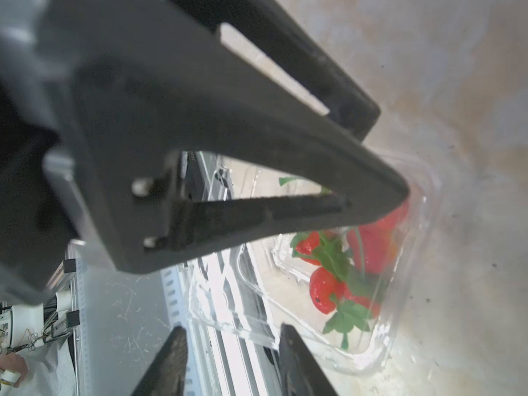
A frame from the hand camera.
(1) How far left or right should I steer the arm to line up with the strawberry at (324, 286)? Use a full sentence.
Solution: The TCP must translate sideways to align with the strawberry at (324, 286), by 56 millimeters to the right.
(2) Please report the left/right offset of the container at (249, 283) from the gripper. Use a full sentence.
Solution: The left/right displacement of the container at (249, 283) relative to the tool tip is 12 millimeters to the right.
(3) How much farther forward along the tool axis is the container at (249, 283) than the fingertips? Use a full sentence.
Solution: The gripper's remaining advance to be level with the container at (249, 283) is 91 millimeters.
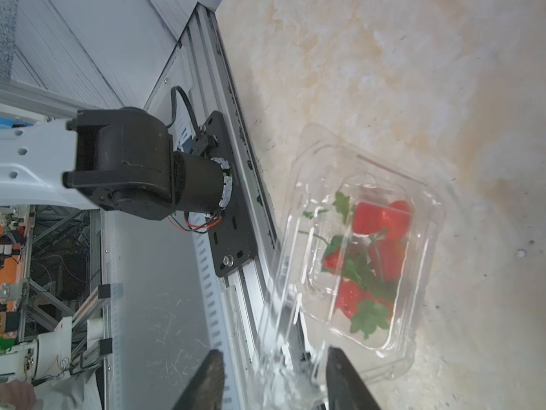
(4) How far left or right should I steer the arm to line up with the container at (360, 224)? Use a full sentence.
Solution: The TCP must translate sideways to align with the container at (360, 224), by 63 millimeters to the right.
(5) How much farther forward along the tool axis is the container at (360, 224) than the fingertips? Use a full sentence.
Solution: The gripper's remaining advance to be level with the container at (360, 224) is 110 millimeters.
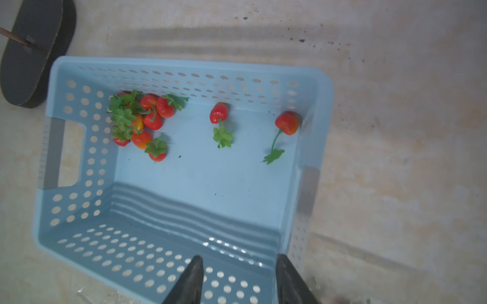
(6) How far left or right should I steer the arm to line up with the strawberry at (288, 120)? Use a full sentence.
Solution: The TCP must translate sideways to align with the strawberry at (288, 120), by 51 millimeters to the right.
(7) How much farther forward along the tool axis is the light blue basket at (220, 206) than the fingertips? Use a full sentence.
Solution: The gripper's remaining advance to be level with the light blue basket at (220, 206) is 110 millimeters.
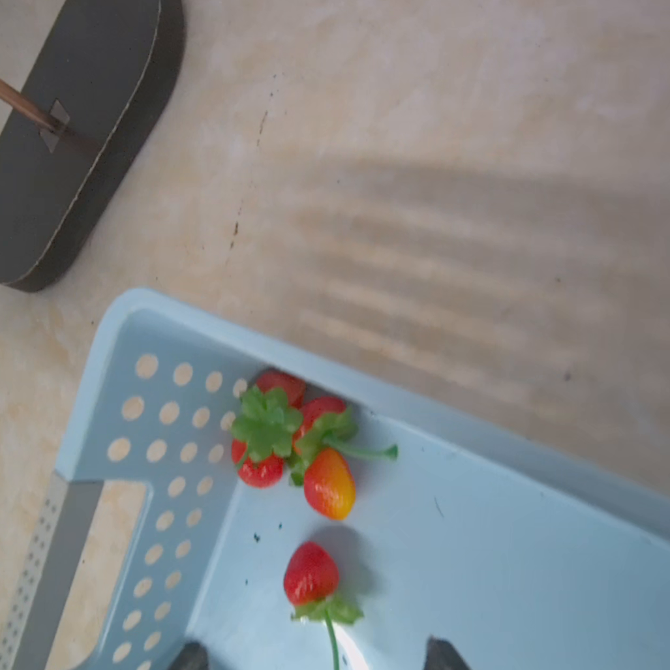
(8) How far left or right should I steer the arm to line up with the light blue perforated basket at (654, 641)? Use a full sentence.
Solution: The TCP must translate sideways to align with the light blue perforated basket at (654, 641), by 98 millimeters to the right.
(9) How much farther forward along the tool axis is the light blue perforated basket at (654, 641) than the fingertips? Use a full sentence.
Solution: The gripper's remaining advance to be level with the light blue perforated basket at (654, 641) is 23 millimeters.
